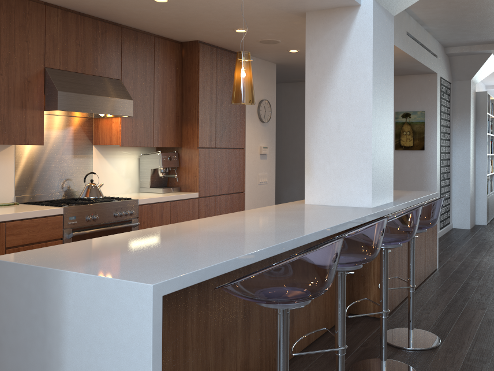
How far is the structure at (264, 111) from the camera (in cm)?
668.0
